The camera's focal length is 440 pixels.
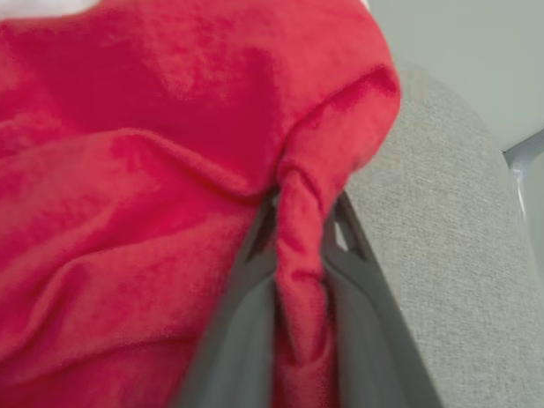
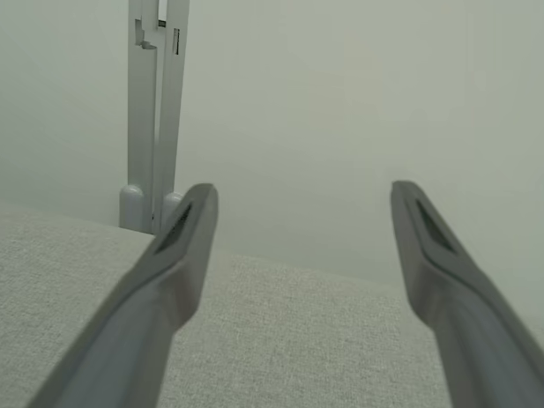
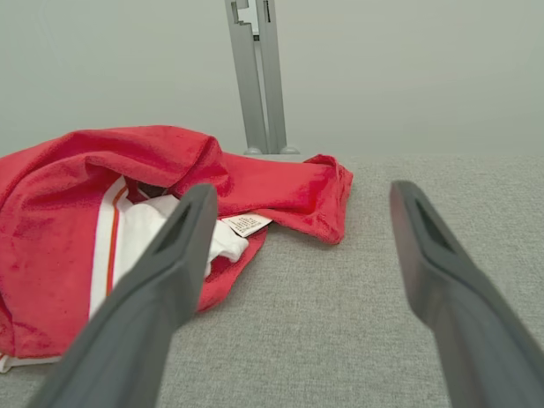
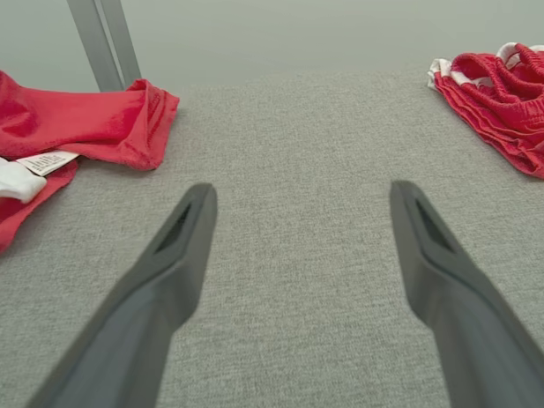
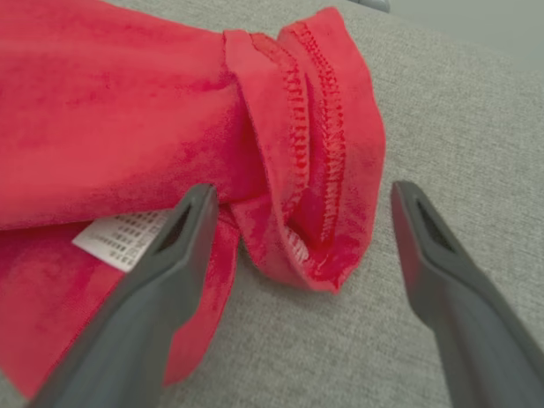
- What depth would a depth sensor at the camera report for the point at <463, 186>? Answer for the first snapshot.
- Around 25.9 centimeters.
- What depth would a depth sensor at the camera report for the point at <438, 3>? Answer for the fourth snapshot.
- Around 68.9 centimeters.
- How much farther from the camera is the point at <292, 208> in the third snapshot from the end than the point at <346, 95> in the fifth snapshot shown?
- 23.5 centimeters.
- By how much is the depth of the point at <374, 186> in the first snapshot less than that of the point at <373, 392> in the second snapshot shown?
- 9.3 centimeters.
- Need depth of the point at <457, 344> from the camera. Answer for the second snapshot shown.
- Around 7.3 centimeters.
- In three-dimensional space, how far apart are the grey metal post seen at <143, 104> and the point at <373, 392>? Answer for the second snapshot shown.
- Around 50.2 centimeters.
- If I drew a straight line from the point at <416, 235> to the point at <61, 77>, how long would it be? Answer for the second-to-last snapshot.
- Around 77.2 centimeters.
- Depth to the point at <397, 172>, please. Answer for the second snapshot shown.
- Around 63.4 centimeters.
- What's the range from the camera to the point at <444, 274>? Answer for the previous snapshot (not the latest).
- Around 8.1 centimeters.
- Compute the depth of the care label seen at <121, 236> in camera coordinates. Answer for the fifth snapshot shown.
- Around 13.5 centimeters.
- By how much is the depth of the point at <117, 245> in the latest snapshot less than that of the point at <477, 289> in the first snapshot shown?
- 9.3 centimeters.
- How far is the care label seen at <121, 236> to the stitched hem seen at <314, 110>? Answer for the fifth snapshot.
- Around 6.9 centimeters.
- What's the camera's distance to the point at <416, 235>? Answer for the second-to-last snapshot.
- Around 9.0 centimeters.
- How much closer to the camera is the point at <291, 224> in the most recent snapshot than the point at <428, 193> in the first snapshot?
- 10.7 centimeters.
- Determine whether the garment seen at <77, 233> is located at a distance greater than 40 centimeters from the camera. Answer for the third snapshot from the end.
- Nope.
